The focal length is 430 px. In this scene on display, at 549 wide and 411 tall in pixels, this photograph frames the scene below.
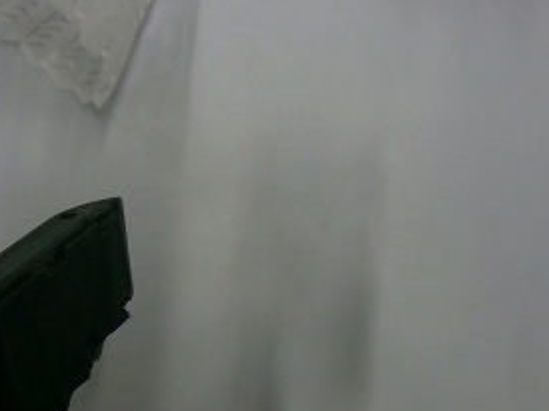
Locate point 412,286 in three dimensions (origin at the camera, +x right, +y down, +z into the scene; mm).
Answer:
(52, 31, 162)

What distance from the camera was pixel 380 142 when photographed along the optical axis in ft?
0.540

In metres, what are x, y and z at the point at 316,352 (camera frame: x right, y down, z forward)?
(0.015, 0.054, 0.158)

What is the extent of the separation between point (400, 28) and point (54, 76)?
13.1 cm

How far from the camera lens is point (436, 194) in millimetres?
164

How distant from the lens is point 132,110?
161mm

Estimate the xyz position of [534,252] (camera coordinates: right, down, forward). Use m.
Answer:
(0.103, 0.019, 0.165)

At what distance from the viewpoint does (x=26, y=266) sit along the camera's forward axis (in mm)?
66

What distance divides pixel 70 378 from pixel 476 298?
0.143 meters

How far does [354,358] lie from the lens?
0.520 feet

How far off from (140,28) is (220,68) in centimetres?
3.3

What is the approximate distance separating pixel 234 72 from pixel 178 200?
52 mm

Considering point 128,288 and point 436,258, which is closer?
point 128,288

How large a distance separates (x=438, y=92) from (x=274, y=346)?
0.380ft

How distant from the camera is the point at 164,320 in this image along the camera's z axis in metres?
0.156

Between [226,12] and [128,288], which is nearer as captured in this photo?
[128,288]

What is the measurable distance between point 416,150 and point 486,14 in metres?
0.065

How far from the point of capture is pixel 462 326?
0.531 ft

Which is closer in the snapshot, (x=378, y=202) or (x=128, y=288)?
(x=128, y=288)

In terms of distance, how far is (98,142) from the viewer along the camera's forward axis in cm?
15.9

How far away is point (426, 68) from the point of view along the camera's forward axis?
168 mm
